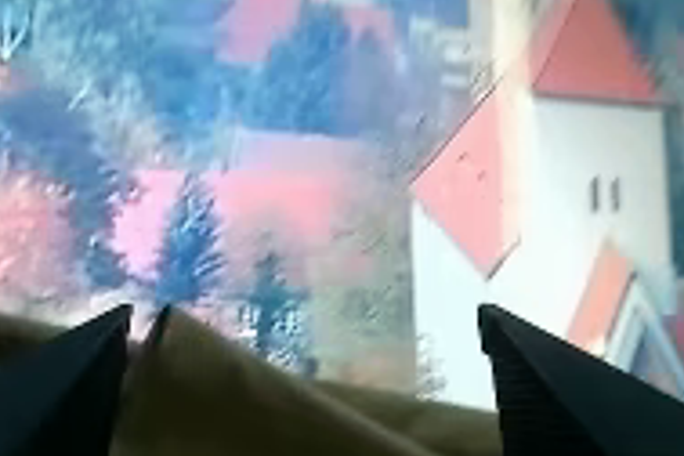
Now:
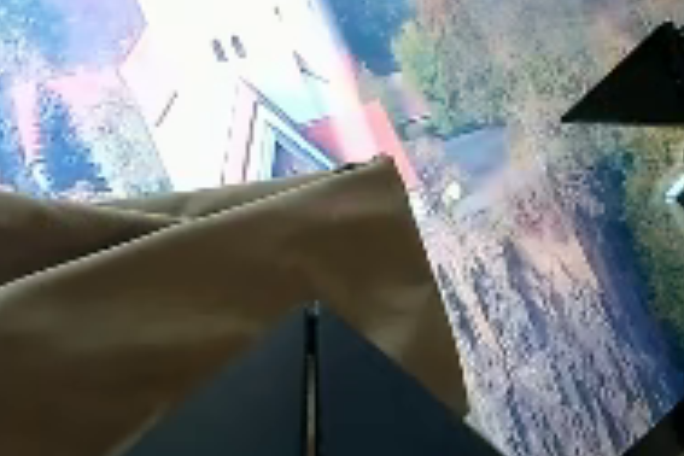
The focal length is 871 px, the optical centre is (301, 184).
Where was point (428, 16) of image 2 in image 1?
out of view
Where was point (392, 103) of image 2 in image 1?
out of view
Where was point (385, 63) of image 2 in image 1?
out of view
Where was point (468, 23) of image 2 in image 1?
out of view
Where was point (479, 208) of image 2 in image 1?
out of view
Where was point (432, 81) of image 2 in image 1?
out of view
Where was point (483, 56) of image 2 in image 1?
out of view
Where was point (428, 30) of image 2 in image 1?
out of view
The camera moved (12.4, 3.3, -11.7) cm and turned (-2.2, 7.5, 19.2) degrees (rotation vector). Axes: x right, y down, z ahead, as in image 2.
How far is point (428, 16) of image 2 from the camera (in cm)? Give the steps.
Match in image 1: out of view, so can't triangulate
Depth ≈ 63.0 cm
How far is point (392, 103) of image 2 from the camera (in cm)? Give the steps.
Match in image 1: out of view, so can't triangulate
Depth ≈ 57.8 cm
